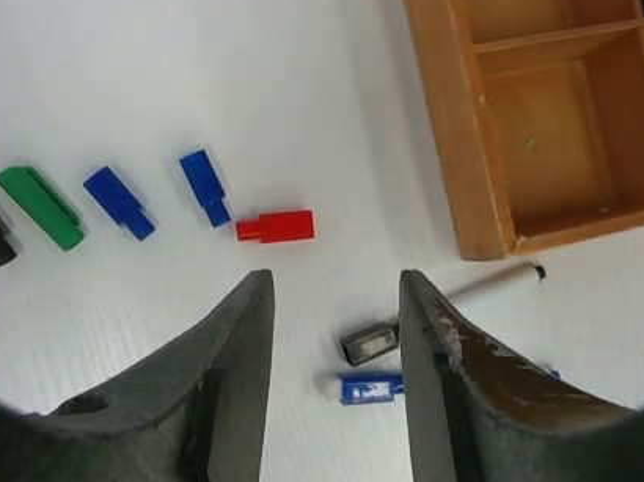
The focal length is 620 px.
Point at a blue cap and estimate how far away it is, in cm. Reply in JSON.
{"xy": [109, 190], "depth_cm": 25.6}
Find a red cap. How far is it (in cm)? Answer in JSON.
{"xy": [294, 225], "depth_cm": 26.8}
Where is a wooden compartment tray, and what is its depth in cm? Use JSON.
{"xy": [591, 118], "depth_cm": 30.9}
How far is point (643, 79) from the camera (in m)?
0.275
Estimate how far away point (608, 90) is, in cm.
29.7
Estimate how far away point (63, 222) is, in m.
0.253
